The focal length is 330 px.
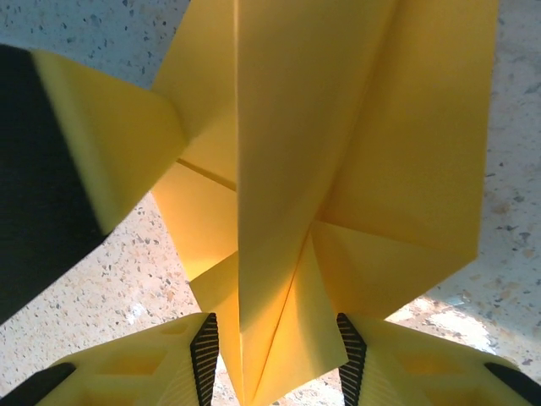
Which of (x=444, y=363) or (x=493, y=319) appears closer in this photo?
(x=444, y=363)

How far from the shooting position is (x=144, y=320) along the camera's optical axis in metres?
0.162

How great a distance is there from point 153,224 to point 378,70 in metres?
0.106

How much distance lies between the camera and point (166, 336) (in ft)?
0.243

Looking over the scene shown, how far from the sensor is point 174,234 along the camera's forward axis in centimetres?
13.8

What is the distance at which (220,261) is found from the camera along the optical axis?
0.398 ft

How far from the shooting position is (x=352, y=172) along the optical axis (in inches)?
4.08

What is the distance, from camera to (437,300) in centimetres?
10.4

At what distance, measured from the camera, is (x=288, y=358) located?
0.121m

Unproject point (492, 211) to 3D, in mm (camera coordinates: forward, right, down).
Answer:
(92, 62, 2)

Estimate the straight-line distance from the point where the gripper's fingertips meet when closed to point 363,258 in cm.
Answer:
3.6

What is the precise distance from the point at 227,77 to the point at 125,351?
3.44 inches

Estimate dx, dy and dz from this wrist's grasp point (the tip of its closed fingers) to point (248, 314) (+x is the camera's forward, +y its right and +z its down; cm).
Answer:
(1.7, -0.9, 0.1)

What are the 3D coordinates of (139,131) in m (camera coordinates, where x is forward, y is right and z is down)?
(0.080, -0.032, -0.018)

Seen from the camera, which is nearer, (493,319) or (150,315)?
(493,319)

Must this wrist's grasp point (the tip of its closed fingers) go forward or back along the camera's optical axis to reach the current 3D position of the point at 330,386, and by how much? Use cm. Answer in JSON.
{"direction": "forward", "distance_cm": 3.5}

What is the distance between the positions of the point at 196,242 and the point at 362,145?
0.075m

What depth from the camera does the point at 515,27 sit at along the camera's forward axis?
0.080 metres

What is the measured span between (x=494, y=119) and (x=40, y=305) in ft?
0.788

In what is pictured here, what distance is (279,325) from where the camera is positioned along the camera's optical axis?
122 millimetres

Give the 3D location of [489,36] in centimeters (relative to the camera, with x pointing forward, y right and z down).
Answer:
(8.2, 5.5, -4.3)

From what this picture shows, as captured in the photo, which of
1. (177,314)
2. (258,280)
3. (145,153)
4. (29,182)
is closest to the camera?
(29,182)

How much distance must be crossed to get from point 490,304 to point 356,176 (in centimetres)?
5.5

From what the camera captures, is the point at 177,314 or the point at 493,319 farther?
the point at 177,314

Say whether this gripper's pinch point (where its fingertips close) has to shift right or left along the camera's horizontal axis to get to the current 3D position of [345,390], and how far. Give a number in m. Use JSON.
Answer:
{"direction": "right", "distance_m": 0.018}

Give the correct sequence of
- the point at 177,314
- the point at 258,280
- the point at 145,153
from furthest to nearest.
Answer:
the point at 177,314
the point at 258,280
the point at 145,153

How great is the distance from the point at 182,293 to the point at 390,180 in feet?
0.330
